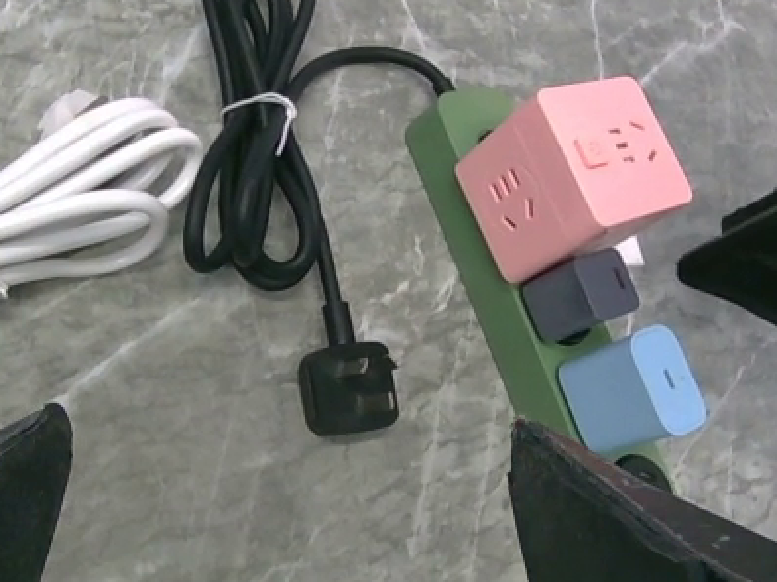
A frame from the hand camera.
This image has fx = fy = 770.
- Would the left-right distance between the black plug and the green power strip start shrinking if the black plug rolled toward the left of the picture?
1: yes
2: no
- 2
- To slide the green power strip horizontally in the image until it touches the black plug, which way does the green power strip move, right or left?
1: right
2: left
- 2
